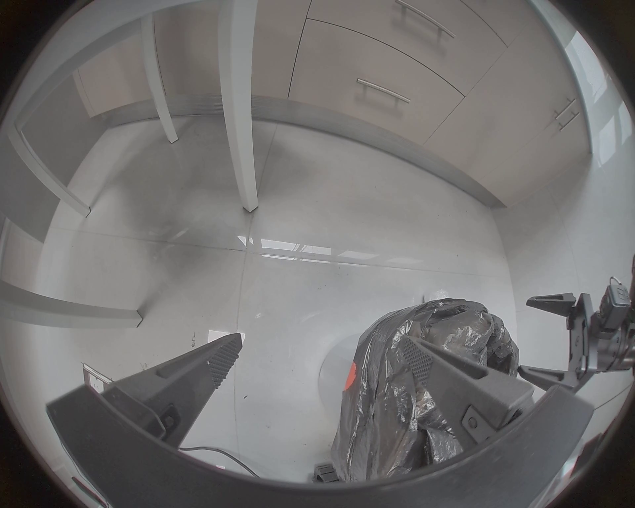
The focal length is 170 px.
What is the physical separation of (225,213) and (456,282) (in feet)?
2.273

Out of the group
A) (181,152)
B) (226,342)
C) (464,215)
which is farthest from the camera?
(464,215)

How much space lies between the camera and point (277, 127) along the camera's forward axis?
18.62 inches

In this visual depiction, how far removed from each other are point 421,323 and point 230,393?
1.076ft

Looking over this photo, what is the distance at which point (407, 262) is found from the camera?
1.393 feet

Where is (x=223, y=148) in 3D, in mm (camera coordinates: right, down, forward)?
(-261, -290, 394)

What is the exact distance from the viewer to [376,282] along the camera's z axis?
1.245ft

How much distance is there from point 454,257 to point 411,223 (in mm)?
214

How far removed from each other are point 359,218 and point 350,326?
0.860 ft

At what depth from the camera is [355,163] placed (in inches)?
19.61

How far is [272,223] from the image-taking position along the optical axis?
360 mm

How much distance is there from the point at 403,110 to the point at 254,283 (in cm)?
59.4

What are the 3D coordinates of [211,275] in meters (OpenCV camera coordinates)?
(-0.200, 0.043, 0.292)

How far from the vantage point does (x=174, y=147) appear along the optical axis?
1.163 feet

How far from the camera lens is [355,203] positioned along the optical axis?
439 mm

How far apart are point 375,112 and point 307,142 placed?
223 millimetres

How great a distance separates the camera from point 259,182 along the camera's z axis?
385 mm

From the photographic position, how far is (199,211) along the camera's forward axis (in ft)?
1.060

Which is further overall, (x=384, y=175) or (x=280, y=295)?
(x=384, y=175)

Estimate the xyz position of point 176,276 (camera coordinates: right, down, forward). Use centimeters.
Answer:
(-27.2, 4.5, 27.0)

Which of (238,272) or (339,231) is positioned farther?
(339,231)

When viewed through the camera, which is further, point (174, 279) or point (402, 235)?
point (402, 235)

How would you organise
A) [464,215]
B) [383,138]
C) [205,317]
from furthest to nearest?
[464,215], [383,138], [205,317]
